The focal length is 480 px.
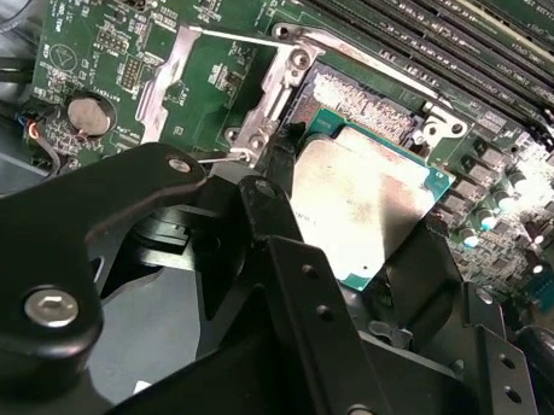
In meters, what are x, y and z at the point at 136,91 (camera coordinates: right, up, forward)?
(-0.066, 0.055, 0.235)

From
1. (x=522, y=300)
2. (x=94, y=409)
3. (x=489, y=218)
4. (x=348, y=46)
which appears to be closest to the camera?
(x=94, y=409)

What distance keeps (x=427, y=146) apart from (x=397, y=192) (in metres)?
0.082

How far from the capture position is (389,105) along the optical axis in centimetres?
22.1

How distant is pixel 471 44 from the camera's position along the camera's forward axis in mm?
202

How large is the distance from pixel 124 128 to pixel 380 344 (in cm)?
19.4

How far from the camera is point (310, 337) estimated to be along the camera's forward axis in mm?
73

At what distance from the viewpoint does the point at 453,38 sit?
0.202 metres

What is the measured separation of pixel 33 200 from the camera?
0.268 ft

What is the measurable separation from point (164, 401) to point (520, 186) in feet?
0.724

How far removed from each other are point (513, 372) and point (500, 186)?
0.175 metres

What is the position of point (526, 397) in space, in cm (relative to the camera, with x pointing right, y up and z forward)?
(4.6, -3.5, 8.3)

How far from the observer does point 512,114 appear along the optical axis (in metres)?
0.214

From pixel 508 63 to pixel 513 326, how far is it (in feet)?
0.508

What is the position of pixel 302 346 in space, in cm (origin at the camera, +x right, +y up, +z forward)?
(0.4, -2.1, 7.1)

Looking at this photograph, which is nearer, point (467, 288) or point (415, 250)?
point (467, 288)

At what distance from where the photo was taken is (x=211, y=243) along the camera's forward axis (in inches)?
4.51

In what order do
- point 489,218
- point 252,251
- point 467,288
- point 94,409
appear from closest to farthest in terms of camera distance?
point 94,409, point 252,251, point 467,288, point 489,218

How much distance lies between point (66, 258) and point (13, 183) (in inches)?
7.93

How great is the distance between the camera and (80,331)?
0.064m

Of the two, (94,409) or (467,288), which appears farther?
(467,288)

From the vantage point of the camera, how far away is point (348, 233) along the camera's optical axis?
0.159m
